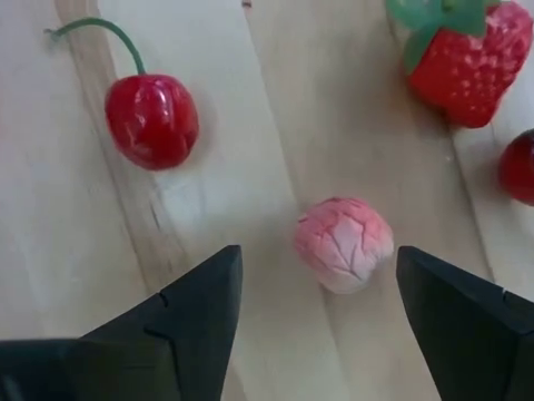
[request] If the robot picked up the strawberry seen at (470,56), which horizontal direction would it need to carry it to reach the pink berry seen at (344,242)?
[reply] Left
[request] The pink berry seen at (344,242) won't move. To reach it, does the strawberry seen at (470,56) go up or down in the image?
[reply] Down
